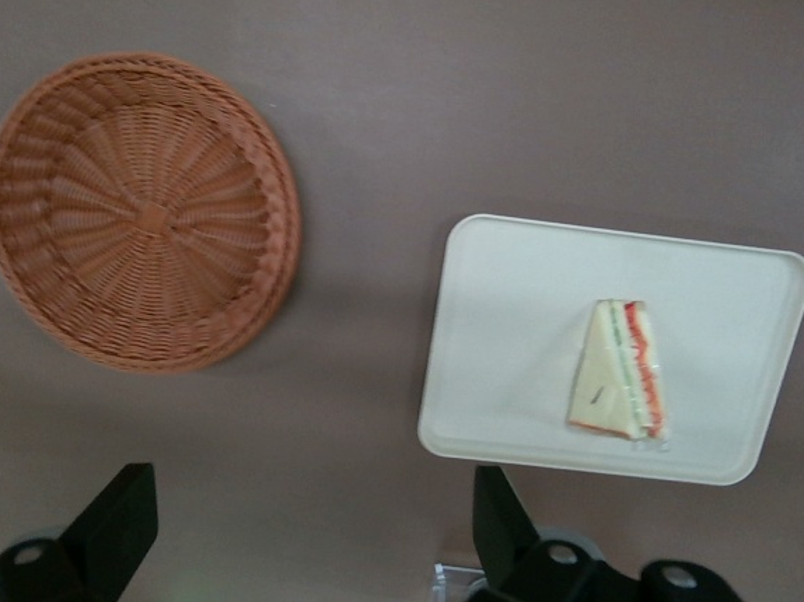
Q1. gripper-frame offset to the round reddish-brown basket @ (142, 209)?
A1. 200 mm left; 76 mm up; 390 mm forward

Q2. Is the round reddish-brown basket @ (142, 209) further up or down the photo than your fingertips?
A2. up

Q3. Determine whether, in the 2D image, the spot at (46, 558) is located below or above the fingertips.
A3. below

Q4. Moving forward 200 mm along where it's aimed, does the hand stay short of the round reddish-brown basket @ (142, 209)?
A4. yes

